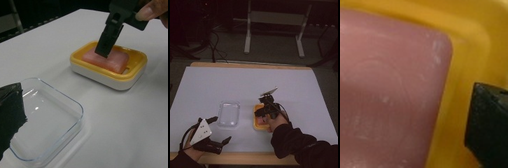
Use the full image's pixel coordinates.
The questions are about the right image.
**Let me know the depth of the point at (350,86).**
11 centimeters.

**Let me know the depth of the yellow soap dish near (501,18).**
13 centimeters.

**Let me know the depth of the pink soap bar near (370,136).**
11 centimeters.

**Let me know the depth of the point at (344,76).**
11 centimeters.

